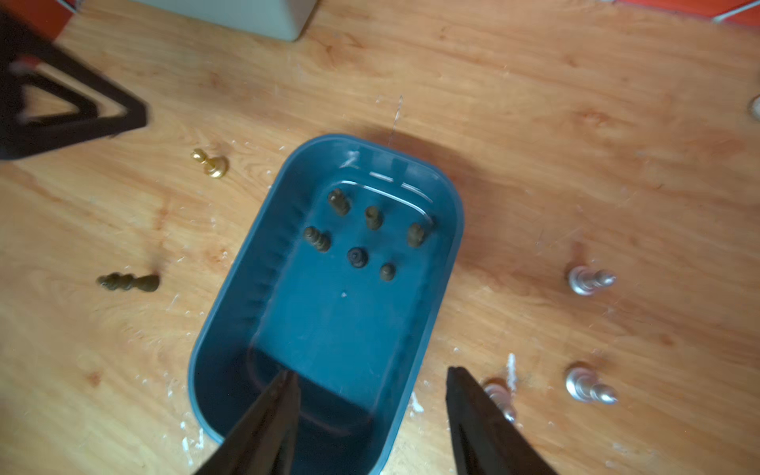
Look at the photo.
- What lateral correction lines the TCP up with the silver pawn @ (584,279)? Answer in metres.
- About 0.190m right.
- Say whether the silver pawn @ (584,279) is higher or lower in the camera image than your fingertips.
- In the camera image, the silver pawn @ (584,279) appears higher than the fingertips.
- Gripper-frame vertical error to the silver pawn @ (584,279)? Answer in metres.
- Move the gripper 0.055m down.
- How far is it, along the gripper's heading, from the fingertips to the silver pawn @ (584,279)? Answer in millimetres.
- Approx. 135mm.
